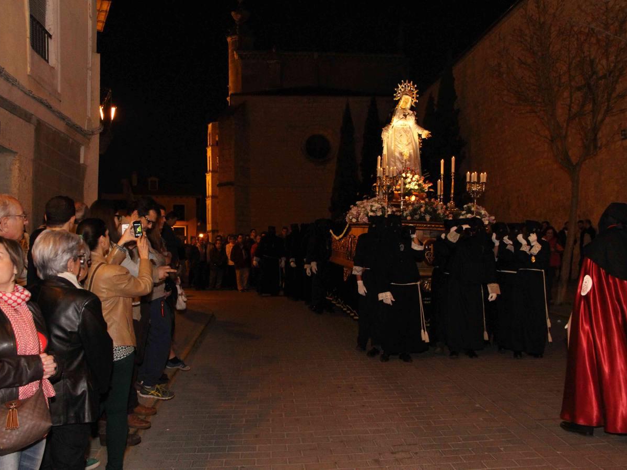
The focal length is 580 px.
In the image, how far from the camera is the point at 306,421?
18.6 ft

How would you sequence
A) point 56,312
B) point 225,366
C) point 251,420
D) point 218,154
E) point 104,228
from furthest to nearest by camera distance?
point 218,154
point 225,366
point 251,420
point 104,228
point 56,312

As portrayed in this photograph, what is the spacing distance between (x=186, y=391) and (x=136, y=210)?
90.6 inches

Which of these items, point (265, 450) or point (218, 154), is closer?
point (265, 450)

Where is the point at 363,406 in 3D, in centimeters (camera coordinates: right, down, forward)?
(52, 180, 612)

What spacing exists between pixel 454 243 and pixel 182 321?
570cm

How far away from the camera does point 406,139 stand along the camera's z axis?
1389cm

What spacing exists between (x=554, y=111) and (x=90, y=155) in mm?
10343

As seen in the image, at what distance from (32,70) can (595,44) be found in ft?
41.8

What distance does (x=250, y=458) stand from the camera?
475 centimetres

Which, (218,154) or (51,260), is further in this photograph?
(218,154)

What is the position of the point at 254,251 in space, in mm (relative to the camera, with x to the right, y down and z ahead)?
(-1936, 560, 19320)

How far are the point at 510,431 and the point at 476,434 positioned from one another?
1.08ft

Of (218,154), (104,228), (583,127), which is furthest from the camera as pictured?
(218,154)

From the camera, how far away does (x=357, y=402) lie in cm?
627

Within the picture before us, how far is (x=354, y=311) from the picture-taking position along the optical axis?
12.2 metres

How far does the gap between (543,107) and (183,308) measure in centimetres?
1274

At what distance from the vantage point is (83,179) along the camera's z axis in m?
11.6

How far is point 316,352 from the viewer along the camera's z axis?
899 centimetres

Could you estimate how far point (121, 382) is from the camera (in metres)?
4.27

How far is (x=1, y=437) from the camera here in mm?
2655

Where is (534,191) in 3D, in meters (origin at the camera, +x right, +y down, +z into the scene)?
(7.90, -1.56, 20.68)

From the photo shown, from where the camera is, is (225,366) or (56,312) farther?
(225,366)
